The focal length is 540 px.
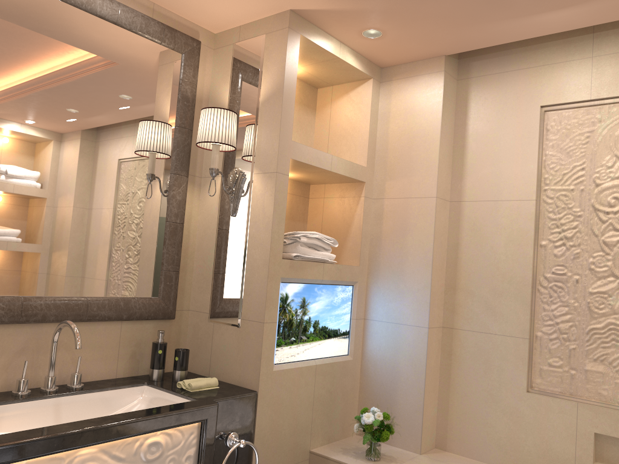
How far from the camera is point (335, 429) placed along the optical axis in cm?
265

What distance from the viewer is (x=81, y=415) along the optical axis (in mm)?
1988

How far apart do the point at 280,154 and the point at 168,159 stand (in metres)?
0.53

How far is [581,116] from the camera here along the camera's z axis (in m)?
2.42

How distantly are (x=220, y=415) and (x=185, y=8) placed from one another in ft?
5.76

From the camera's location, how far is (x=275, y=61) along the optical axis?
7.75 ft

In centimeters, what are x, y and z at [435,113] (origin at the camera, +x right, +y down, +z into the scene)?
(63, -59, 269)

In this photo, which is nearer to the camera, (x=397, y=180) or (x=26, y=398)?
(x=26, y=398)

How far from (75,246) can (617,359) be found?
2255 millimetres

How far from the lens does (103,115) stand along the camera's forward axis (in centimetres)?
218

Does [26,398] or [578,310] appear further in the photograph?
[578,310]

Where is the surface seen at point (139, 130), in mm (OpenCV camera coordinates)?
(-733, -436, 2309)

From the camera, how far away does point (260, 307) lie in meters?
2.27

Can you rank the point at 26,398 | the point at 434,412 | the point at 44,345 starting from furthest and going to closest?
the point at 434,412, the point at 44,345, the point at 26,398

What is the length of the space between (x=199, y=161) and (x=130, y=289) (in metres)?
0.70

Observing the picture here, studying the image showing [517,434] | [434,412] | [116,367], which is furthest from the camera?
[434,412]

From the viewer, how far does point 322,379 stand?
101 inches

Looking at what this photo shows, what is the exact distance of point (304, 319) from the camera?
2479mm

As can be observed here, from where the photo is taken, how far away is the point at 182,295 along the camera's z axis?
2.52 metres

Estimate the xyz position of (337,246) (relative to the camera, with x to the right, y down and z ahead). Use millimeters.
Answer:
(152, 80, 2893)

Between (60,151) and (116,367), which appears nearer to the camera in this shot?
(60,151)

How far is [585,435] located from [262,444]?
1360mm

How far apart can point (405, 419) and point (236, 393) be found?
93cm
